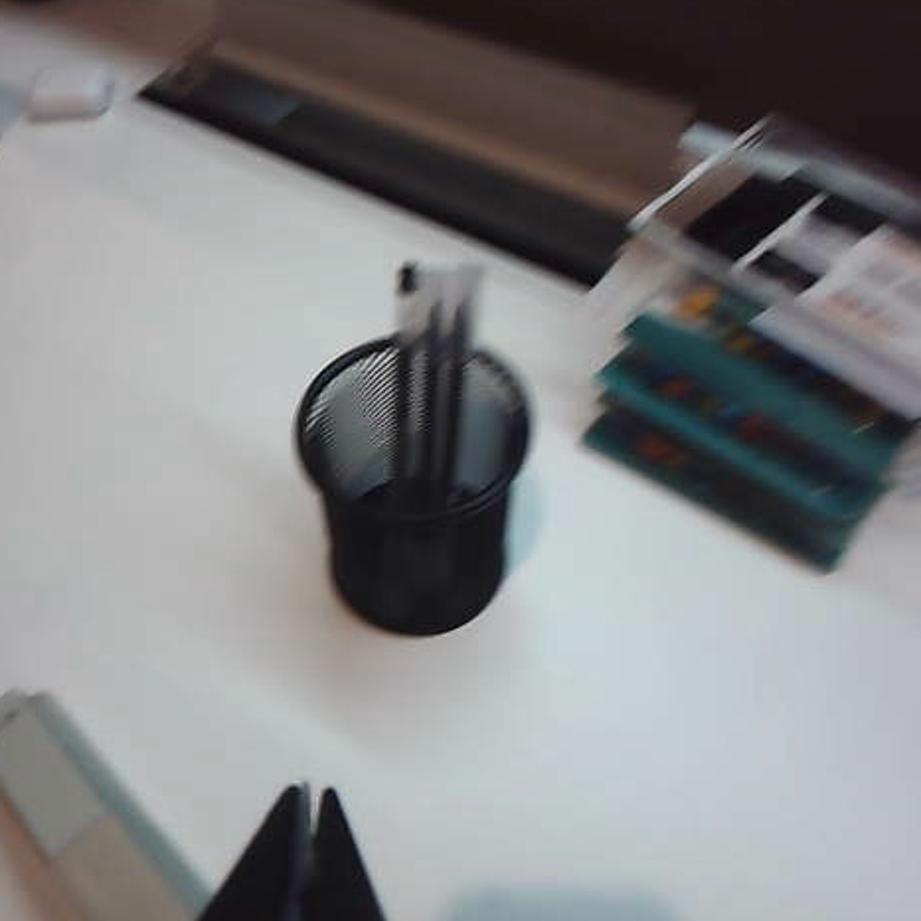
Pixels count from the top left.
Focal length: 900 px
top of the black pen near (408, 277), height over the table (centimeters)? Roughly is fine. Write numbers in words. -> Twelve centimetres
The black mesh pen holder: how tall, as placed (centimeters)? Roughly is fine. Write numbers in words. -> Ten centimetres
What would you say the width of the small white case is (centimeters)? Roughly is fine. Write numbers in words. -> Four centimetres
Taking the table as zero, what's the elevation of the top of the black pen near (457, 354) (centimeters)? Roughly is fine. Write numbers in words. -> Twelve centimetres
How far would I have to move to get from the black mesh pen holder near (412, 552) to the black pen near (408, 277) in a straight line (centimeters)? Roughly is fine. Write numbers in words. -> Eleven centimetres
